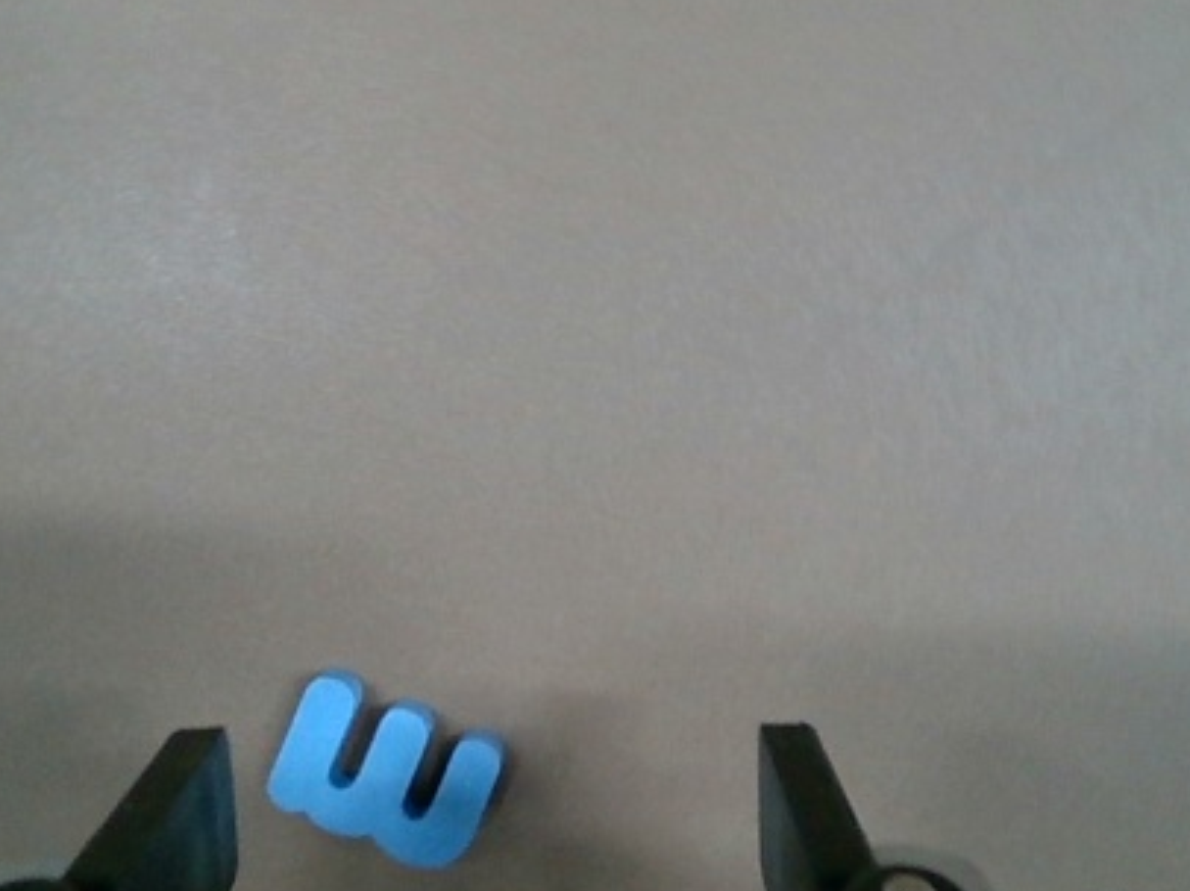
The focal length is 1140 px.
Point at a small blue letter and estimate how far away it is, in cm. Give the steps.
Location: (365, 798)
Endpoints: (359, 835), (416, 706)
Apparent size = sqrt((416 - 359)^2 + (835 - 706)^2) = 141 px
Real size: about 2.4 cm
Distance from the camera = focal length * real size / apparent size = 1140 * 2.4 / 141 = 19.4 cm
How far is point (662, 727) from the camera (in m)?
0.20
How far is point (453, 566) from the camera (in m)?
0.21
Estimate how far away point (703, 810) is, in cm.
20.2
